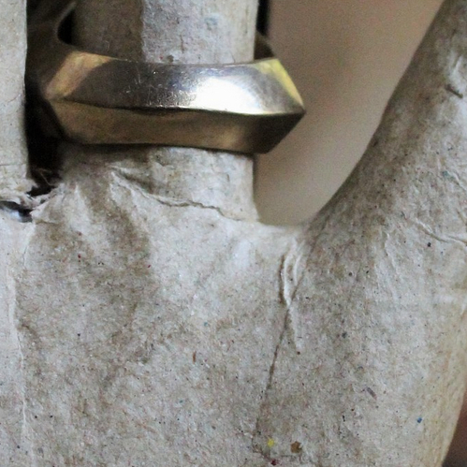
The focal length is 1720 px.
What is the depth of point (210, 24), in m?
0.155
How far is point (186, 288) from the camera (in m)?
0.151
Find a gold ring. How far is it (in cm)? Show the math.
Position in the image: (141, 83)
Opposite edges: (30, 11), (274, 144)
Size in pixels = √((274 - 30)² + (144 - 11)²) = 278 px
True size ≈ 2.5 cm
Depth = focal length · true size / size in pixels = 1720 · 2.5 / 278 = 15.5 cm
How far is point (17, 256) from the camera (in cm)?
15.3
